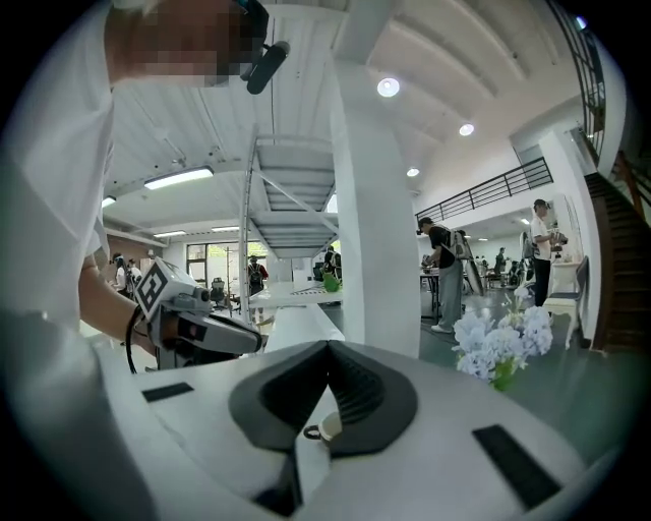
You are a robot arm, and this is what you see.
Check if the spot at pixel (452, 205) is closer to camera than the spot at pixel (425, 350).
No.
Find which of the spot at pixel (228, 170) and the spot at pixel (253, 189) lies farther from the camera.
spot at pixel (253, 189)
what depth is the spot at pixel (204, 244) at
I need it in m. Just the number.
4.32
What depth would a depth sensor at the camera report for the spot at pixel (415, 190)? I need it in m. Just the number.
5.69
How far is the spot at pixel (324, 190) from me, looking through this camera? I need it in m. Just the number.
1.26
